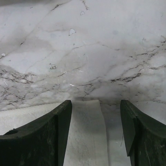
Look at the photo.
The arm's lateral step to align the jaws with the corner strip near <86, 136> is 11 millimetres left.
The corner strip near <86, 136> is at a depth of 160 millimetres.
